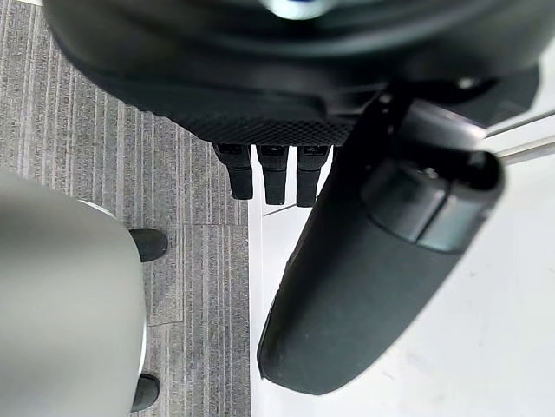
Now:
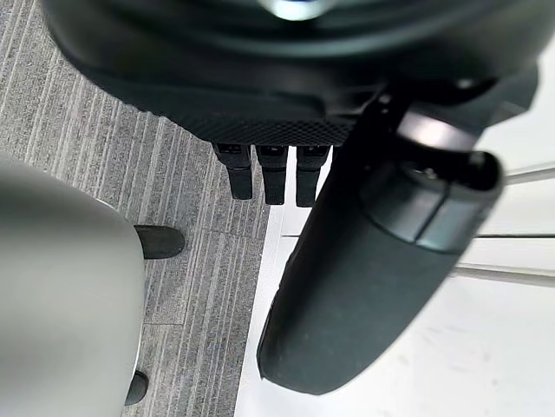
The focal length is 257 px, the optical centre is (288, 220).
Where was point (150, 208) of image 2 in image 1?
[126, 213]
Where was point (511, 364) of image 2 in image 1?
[477, 252]
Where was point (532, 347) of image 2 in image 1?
[491, 231]
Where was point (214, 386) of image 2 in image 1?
[226, 373]
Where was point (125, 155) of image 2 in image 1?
[89, 163]
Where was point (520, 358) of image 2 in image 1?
[484, 244]
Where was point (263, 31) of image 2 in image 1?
on the gripper
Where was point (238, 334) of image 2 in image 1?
[239, 320]
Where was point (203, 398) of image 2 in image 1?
[217, 387]
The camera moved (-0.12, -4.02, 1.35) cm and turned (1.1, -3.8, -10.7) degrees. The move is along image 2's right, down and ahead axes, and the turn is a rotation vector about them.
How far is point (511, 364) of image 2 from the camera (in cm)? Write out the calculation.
Match in image 1: (477, 252)
Lens distortion: small
Without the rotation = (477, 252) rotated by (-1.1, 3.8, 10.7) degrees = (495, 297)
Disparity in y = 297 - 364 = -67 px
Pixels from centre = 297 - 220 = 77 px
Depth = (focal length × move down - pixels from centre × move ahead) / disparity = (257 × (-4.02) - 77 × 1.35) / (-67) = (-1033.14 - 103.95) / (-67) = -1137.09 / (-67) = 17.0 cm
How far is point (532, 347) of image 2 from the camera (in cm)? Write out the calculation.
Match in image 1: (491, 231)
Lens distortion: small
Without the rotation = (491, 231) rotated by (-1.1, 3.8, 10.7) degrees = (514, 278)
Disparity in y = 278 - 347 = -69 px
Pixels from centre = 278 - 220 = 58 px
Depth = (focal length × move down - pixels from centre × move ahead) / disparity = (257 × (-4.02) - 58 × 1.35) / (-69) = (-1033.14 - 78.3) / (-69) = -1111.44 / (-69) = 16.1 cm
